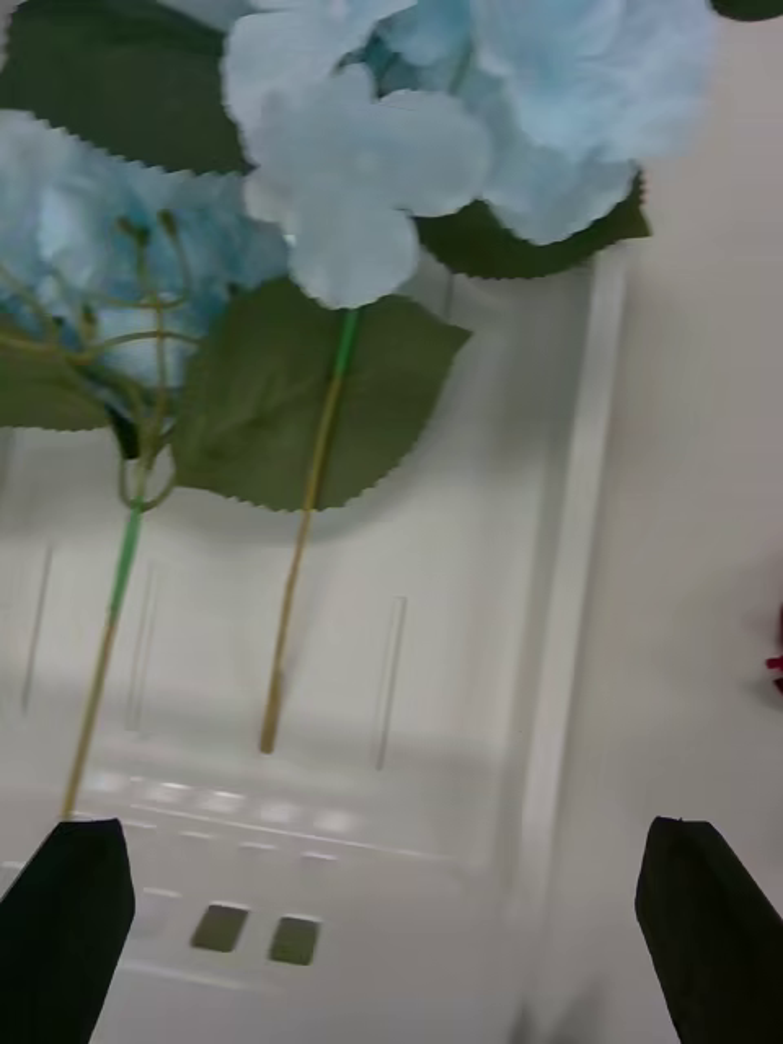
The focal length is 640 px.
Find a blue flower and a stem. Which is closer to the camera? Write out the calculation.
Blue flower: pixel (346, 183), depth: about 16.4 cm
Stem: pixel (269, 726), depth: about 27.3 cm
Compare the depths: 16.4 < 27.3
Closer to the camera: blue flower
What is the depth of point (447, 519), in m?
0.28
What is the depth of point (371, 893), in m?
0.24
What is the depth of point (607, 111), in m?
0.16
